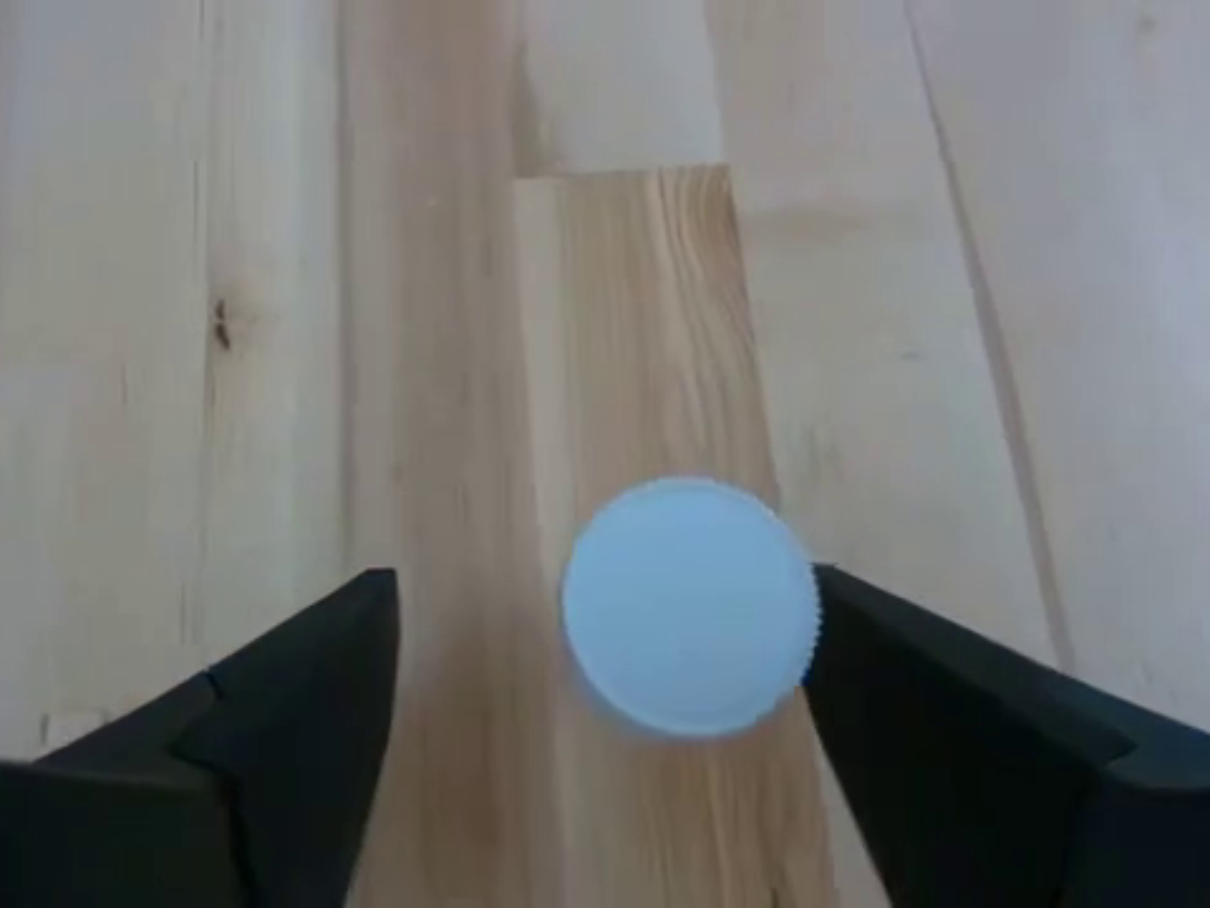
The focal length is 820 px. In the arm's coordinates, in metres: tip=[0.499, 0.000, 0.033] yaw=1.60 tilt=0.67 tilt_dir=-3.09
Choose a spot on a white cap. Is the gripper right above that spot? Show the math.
White cap: pixel (689, 606)
Going straight down, the gripper lands at: (595, 604)
Gap right in the picture ≈ 0.007 m
Gap up in the picture ≈ -0.005 m
Picture right, in the arm's axes = (cos(yaw), sin(yaw)) = (cos(1.60), sin(1.60)) = (-0.029, 1.000)
Picture up, in the arm's axes = (-sin(yaw), cos(yaw)) = (-1.000, -0.029)
Move = gap right × picture right + gap up × picture up = 0.007 × (-0.029, 1.000) + (-0.005) × (-1.000, -0.029) = (0.005, 0.007) m
Target = tip + move = (0.499, 0.000) + (0.005, 0.007) = (0.504, 0.007) m
Distance to move = √(0.005² + 0.007²) = 0.009 m
Lined up (within 0.02 m)? 0.009 < 0.02, so yes
